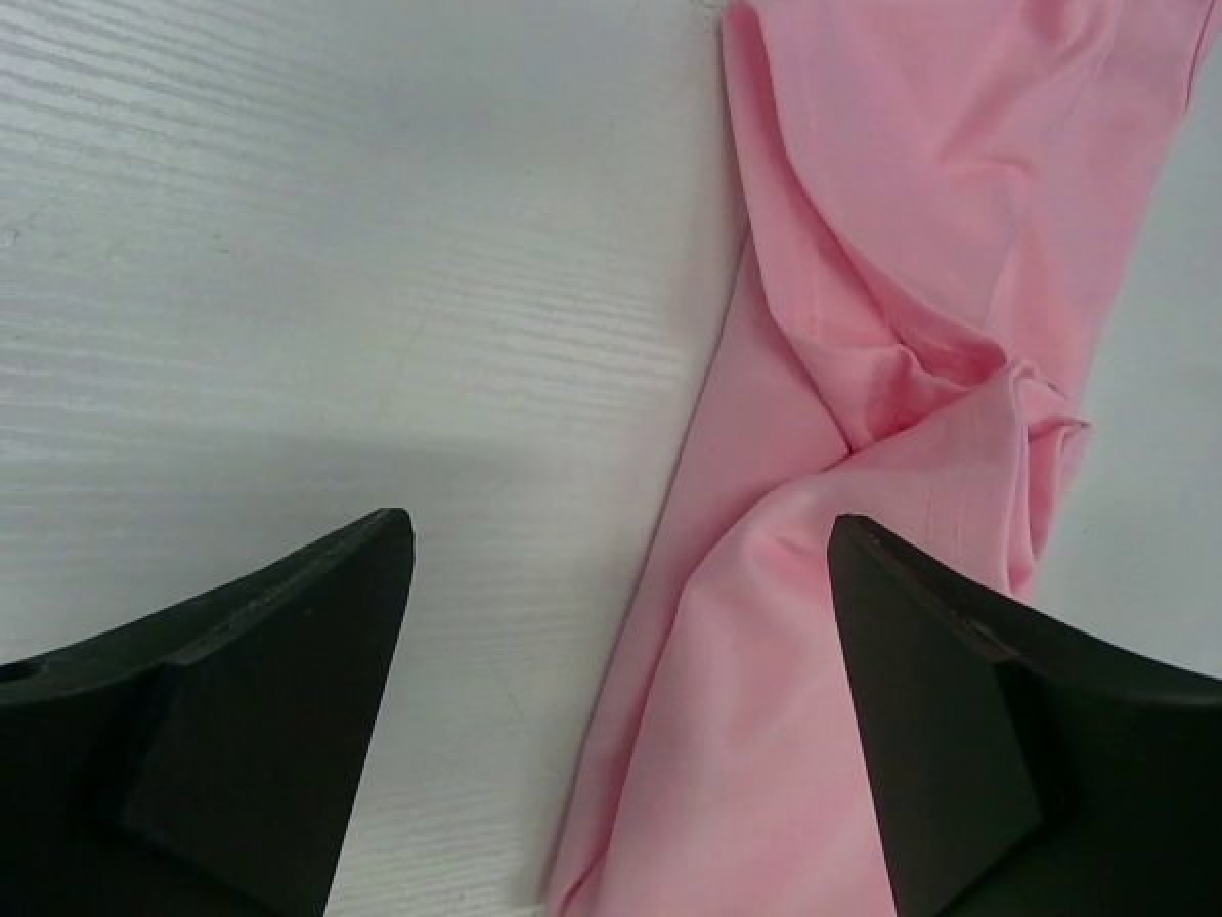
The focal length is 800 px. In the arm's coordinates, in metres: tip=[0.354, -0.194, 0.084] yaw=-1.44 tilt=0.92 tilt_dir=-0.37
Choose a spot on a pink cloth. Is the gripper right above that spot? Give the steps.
Pink cloth: at (956, 107)
Where the gripper would land: (490, 479)
Gap right in the image ≈ 0.138 m
Gap up in the image ≈ 0.106 m
Image right, in the arm's axes = (cos(yaw), sin(yaw)) = (cos(-1.44), sin(-1.44)) = (0.130, -0.991)
Image up, in the arm's axes = (-sin(yaw), cos(yaw)) = (0.991, 0.130)
Move = gap right × image right + gap up × image up = 0.138 × (0.130, -0.991) + 0.106 × (0.991, 0.130) = (0.123, -0.123) m
Target = tip + move = (0.354, -0.194) + (0.123, -0.123) = (0.477, -0.317) m
Length of the move = √(0.123² + (-0.123)²) = 0.174 m
Lined up (within 0.02 m)? 0.174 ≥ 0.02, so no
